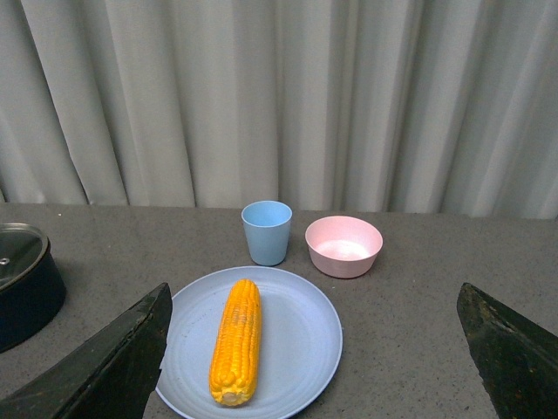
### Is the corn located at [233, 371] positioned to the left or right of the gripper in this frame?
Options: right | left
left

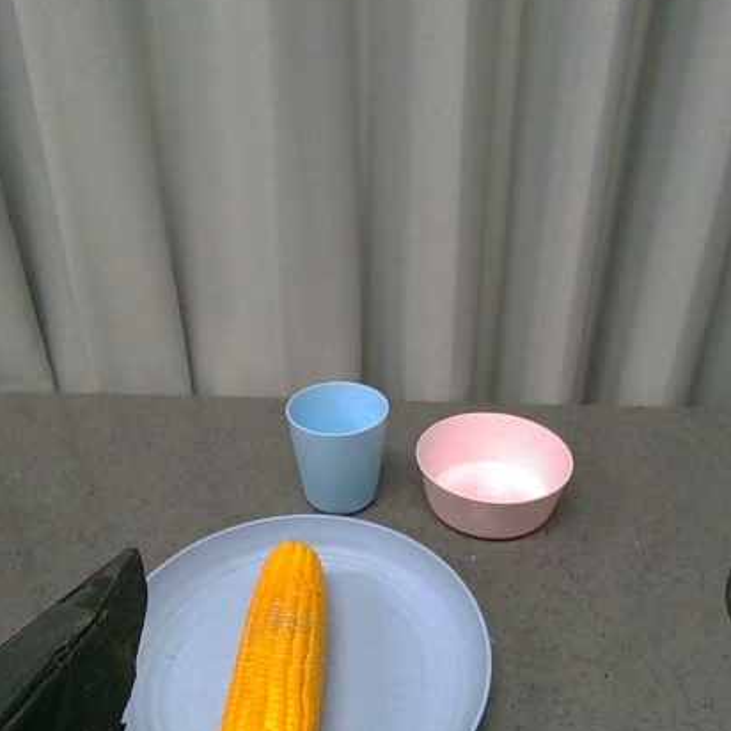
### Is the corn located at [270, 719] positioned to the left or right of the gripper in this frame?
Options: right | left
left

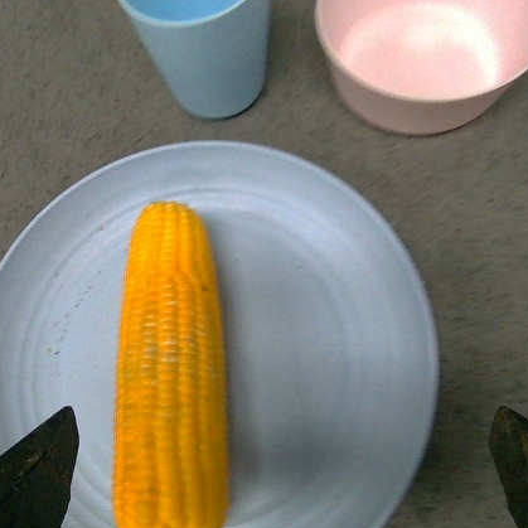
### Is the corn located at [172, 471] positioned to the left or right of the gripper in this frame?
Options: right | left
left

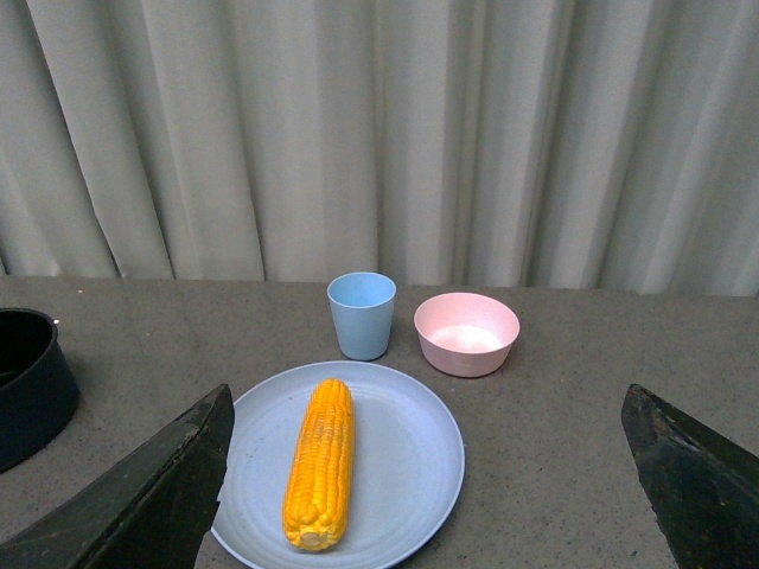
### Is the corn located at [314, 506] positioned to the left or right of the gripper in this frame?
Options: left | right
left

